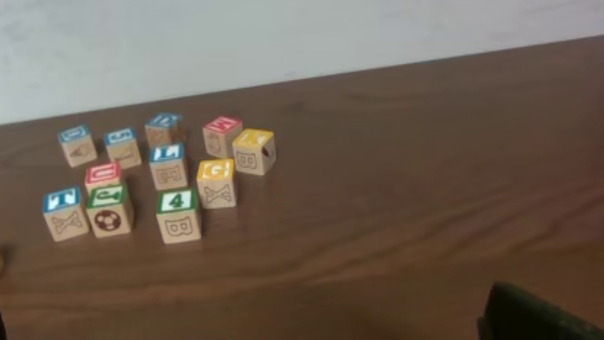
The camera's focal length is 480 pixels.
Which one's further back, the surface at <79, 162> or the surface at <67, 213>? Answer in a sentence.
My answer is the surface at <79, 162>.
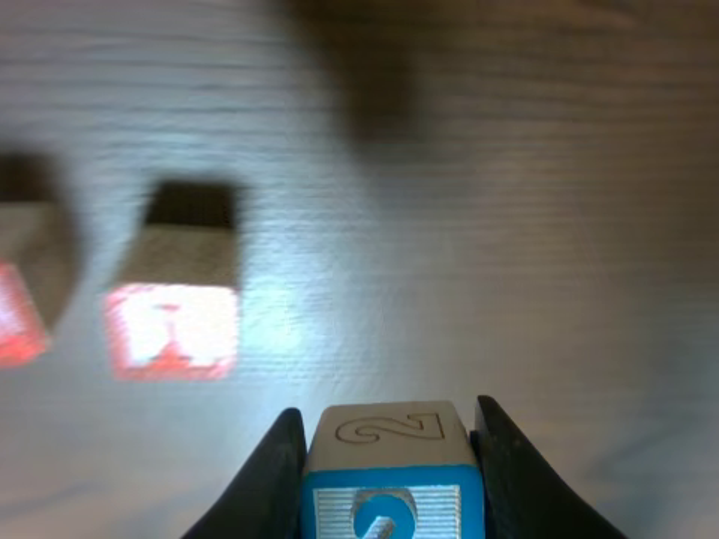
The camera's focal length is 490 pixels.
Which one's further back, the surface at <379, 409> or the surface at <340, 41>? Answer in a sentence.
My answer is the surface at <340, 41>.
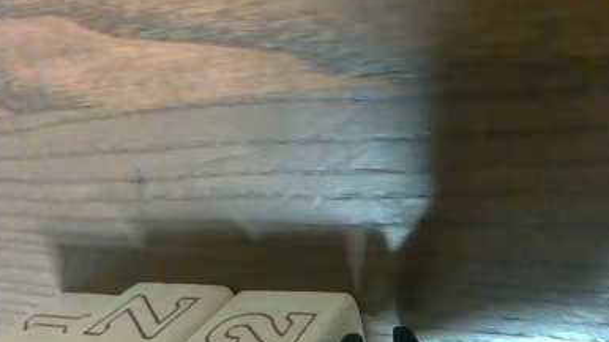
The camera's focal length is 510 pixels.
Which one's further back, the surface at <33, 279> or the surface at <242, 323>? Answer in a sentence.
My answer is the surface at <33, 279>.
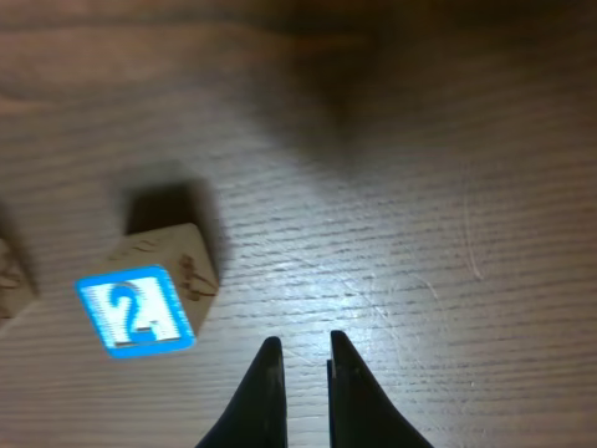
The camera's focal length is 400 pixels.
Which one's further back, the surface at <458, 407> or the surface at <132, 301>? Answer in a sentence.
My answer is the surface at <458, 407>.
